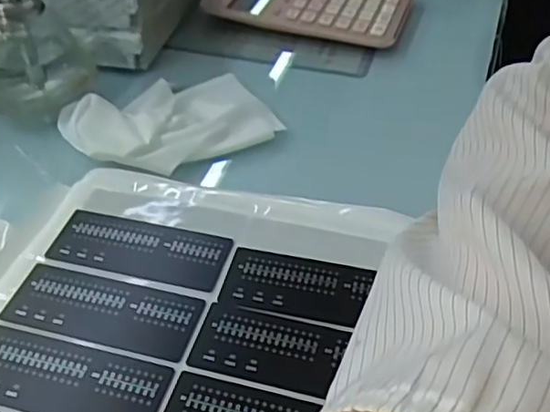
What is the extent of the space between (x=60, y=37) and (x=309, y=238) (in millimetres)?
271

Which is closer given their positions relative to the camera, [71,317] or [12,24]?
[71,317]

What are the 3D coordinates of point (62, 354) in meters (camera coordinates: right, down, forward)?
(-0.098, 0.068, 0.275)

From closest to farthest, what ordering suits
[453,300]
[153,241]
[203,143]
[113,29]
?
[453,300]
[153,241]
[203,143]
[113,29]

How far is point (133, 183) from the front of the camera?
0.356 metres

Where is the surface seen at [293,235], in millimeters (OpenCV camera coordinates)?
(10, 16, 321)

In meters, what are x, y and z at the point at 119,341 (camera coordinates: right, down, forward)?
(-0.073, 0.063, 0.279)

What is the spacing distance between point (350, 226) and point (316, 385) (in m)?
0.096

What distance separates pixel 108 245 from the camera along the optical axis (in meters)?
0.322

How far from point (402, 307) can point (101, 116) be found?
27.6cm

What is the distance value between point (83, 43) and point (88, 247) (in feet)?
0.792

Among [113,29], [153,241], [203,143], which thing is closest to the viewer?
[153,241]

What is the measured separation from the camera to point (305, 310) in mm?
288

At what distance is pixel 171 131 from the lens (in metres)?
0.427

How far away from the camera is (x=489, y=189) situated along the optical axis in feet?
0.884

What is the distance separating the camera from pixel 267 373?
0.870ft

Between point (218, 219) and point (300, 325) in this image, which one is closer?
point (300, 325)

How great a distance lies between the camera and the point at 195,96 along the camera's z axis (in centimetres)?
46.7

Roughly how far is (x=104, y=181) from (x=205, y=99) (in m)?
0.133

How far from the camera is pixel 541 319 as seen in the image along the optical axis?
0.212 meters

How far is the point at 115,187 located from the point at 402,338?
0.669ft

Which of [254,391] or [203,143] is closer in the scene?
[254,391]

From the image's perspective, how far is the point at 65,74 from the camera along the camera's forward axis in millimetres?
477
